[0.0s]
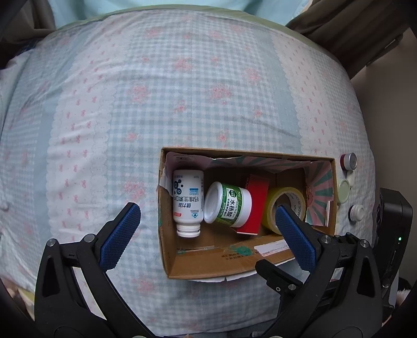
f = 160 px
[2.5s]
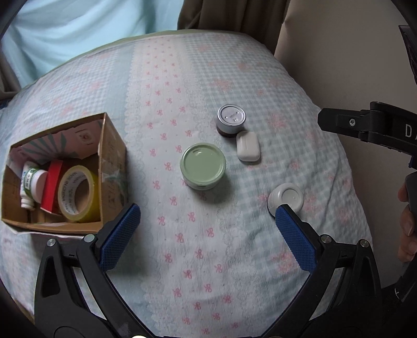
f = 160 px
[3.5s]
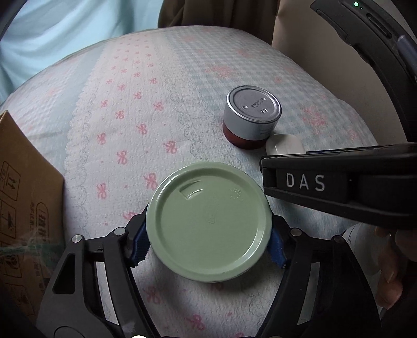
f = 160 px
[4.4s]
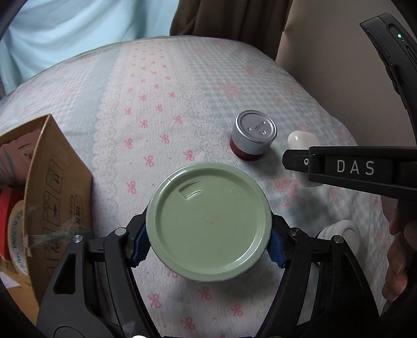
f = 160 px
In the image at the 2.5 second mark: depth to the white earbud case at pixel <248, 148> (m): 0.280
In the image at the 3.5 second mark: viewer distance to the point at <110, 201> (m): 0.113
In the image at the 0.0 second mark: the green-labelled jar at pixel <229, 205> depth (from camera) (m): 0.219
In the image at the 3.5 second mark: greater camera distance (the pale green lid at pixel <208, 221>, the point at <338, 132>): point at <338, 132>
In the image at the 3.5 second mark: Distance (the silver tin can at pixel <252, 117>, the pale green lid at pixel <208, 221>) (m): 0.089
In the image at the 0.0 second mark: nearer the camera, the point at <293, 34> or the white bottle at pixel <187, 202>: white bottle at pixel <187, 202>
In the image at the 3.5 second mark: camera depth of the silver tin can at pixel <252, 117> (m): 0.125
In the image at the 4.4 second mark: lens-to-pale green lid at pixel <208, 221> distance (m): 0.077
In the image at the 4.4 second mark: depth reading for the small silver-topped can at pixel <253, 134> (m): 0.174
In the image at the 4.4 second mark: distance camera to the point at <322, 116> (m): 0.285
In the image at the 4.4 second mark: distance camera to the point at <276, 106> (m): 0.267
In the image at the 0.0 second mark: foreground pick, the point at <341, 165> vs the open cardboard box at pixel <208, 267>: open cardboard box at pixel <208, 267>
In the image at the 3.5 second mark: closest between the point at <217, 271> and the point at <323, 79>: point at <217, 271>
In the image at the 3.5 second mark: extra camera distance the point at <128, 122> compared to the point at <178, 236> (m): 0.081
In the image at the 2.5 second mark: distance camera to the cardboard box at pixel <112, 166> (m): 0.195
